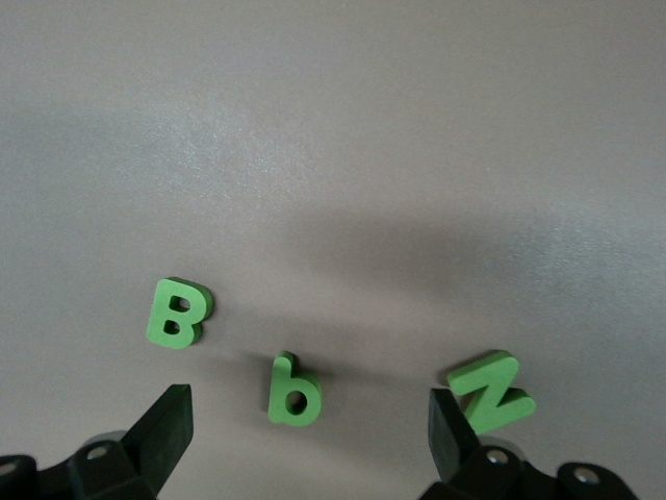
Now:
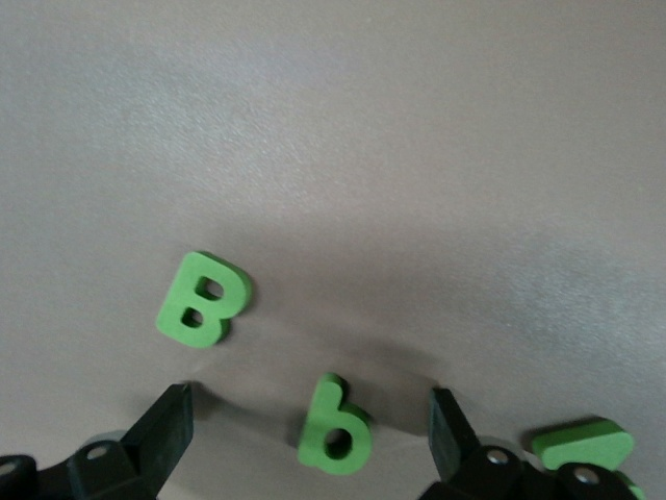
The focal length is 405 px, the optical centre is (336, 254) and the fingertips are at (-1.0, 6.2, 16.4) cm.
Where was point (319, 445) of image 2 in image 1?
[282, 406]
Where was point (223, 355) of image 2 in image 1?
[200, 351]
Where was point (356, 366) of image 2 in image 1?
[301, 341]
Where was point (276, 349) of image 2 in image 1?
[239, 339]
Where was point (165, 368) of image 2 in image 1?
[161, 368]
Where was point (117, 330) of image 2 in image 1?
[121, 346]
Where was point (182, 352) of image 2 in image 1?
[170, 354]
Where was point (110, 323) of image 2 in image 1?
[115, 341]
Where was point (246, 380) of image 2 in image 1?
[221, 367]
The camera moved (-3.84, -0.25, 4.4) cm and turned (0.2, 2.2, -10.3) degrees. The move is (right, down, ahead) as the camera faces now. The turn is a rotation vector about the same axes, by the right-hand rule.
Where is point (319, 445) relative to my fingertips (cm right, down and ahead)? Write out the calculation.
In image 1: (282, 406)
Lens distortion: small
Corrected for the turn = (282, 406) rotated by (-0.2, -2.2, 10.3) degrees = (239, 395)
Shift in x = 239 − 319 = -80 px
Pixels from centre = 239 − 336 = -97 px
Depth = (focal length × move right − pixels from centre × move ahead) / shift = (405 × (-3.84) − (-97) × 4.4) / (-80) = (-1555.2 − (-426.8)) / (-80) = -1128.4 / (-80) = 14.1 cm
Right of the camera = (x − centre x) × depth / focal length = (319 − 336) × 14.1 / 405 = -0.6 cm
Down from the camera = (y − centre y) × depth / focal length = (445 − 254) × 14.1 / 405 = 6.6 cm
From the fingertips = (right, down, depth) − fingertips = (-0.6, 6.6, 14.1) − (-1.0, 6.2, 16.4) = (0.4, 0.4, -2.3) cm
Between the fingers? yes
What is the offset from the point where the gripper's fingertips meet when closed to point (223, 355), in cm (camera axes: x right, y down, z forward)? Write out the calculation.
In image 1: (200, 351)
Lens distortion: small
Corrected for the turn = (200, 351) rotated by (-0.2, -2.2, 10.3) degrees = (167, 326)
Shift in x = 167 − 223 = -56 px
Pixels from centre = 167 − 336 = -169 px
Depth = (focal length × move right − pixels from centre × move ahead) / shift = (405 × (-3.84) − (-169) × 4.4) / (-56) = (-1555.2 − (-743.6)) / (-56) = -811.6 / (-56) = 14.5 cm
Right of the camera = (x − centre x) × depth / focal length = (223 − 336) × 14.5 / 405 = -4.0 cm
Down from the camera = (y − centre y) × depth / focal length = (355 − 254) × 14.5 / 405 = 3.6 cm
From the fingertips = (right, down, depth) − fingertips = (-4.0, 3.6, 14.5) − (-1.0, 6.2, 16.4) = (-3.0, -2.6, -1.9) cm
Between the fingers? no
